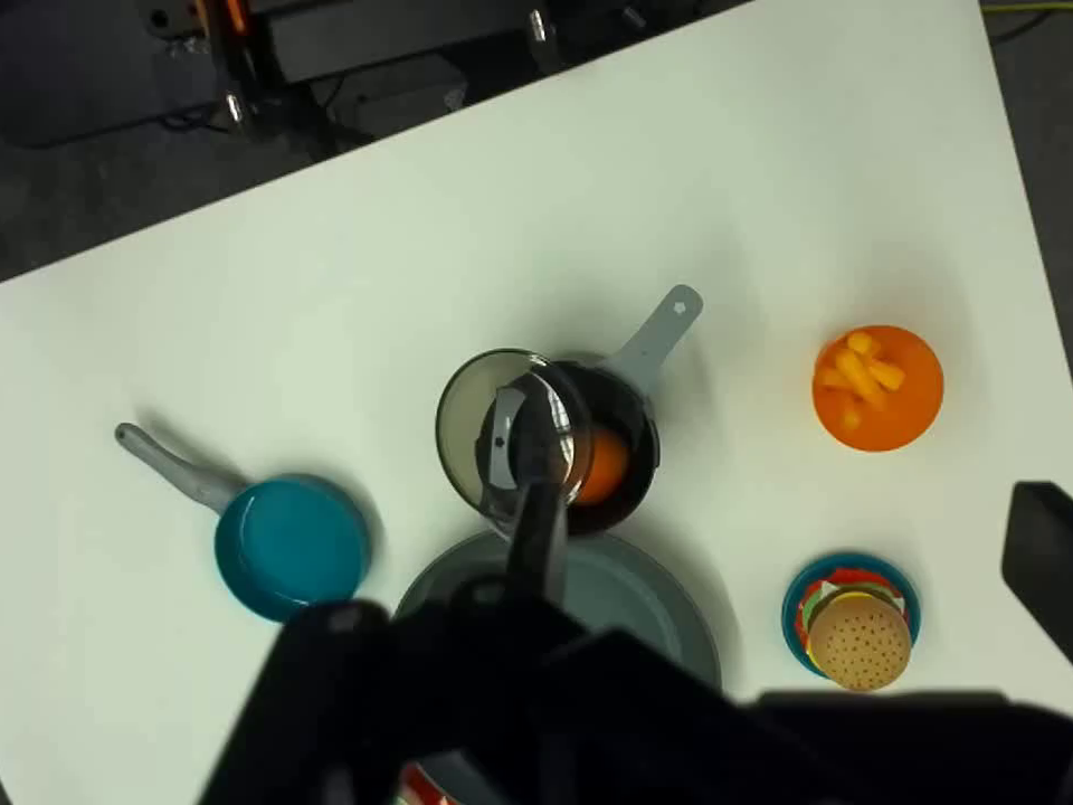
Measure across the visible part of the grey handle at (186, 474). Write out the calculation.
Real size ≈ 9.4 cm
Edges: (115, 435), (232, 499)
Apparent size = sqrt((232 - 115)^2 + (499 - 435)^2) = 133 px
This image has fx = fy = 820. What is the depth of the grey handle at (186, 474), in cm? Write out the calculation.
Distance = focal length * real size / apparent size = 820 * 9.4 / 133 = 58.0 cm
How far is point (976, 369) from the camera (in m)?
0.566
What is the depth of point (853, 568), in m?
0.587
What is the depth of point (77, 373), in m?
0.620
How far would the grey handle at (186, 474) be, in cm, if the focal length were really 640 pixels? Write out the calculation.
Distance = focal length * real size / apparent size = 640 * 9.4 / 133 = 45.2 cm
